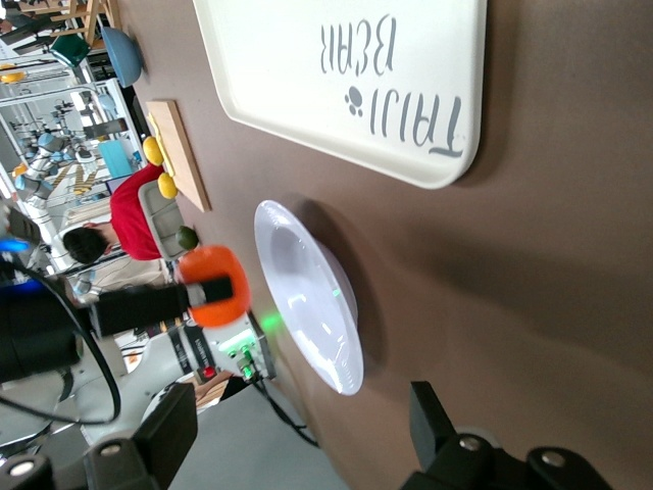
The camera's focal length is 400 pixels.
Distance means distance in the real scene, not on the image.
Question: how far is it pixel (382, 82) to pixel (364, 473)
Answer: about 57.0 centimeters

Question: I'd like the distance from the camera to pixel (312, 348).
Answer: about 47.4 centimeters

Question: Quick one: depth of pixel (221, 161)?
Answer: about 63.6 centimeters

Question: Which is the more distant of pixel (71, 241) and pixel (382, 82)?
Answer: pixel (71, 241)

